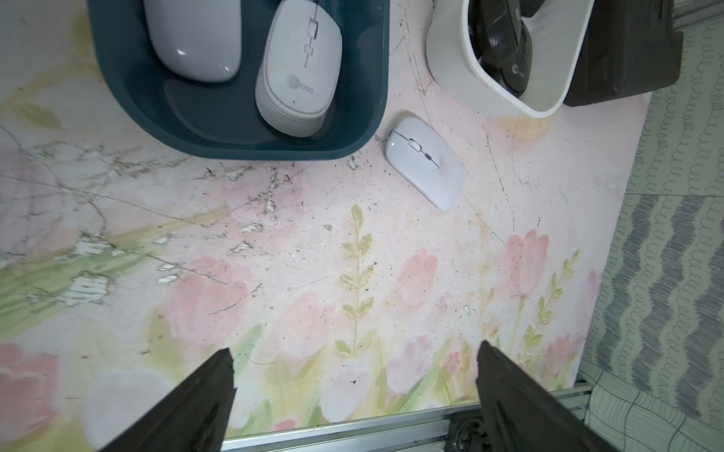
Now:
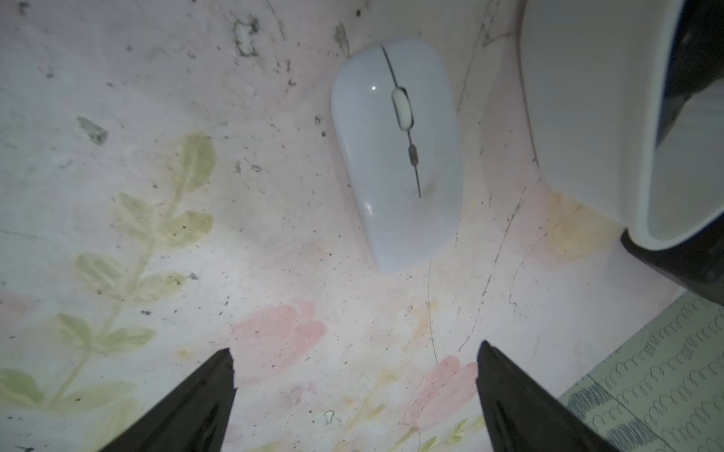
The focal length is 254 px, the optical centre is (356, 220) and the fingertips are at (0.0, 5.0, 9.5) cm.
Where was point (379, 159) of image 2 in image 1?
[417, 167]
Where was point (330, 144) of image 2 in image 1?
[393, 176]
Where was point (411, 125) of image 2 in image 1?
[420, 147]
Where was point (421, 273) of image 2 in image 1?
[462, 201]
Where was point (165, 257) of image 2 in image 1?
[363, 260]
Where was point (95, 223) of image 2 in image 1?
[339, 260]
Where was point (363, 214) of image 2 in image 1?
[422, 191]
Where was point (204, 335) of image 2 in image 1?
[391, 289]
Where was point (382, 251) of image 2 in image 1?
[439, 202]
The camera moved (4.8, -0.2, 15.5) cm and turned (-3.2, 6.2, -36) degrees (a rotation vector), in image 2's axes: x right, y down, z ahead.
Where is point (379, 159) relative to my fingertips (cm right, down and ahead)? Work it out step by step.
Same point in image 1: (417, 167)
Lens distortion: small, but non-square pixels can throw off triangulation
Estimated depth ≈ 10.8 cm
Right of the camera ≈ 1.0 cm
Down from the camera ≈ -2.4 cm
Offset = (right, down, depth) - fingertips = (1.0, -2.4, 10.8) - (0.0, 5.0, 9.5) = (1.0, -7.4, 1.3) cm
Would the fingertips close on that exact spot? no
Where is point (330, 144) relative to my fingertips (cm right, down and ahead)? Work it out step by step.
Same point in image 1: (393, 176)
Lens distortion: small, but non-square pixels can throw off triangulation
Estimated depth ≈ 12.3 cm
Right of the camera ≈ -1.3 cm
Down from the camera ≈ -3.4 cm
Offset = (right, down, depth) - fingertips = (-1.3, -3.4, 12.3) - (0.0, 5.0, 9.5) = (-1.3, -8.4, 2.8) cm
Would the fingertips close on that exact spot? no
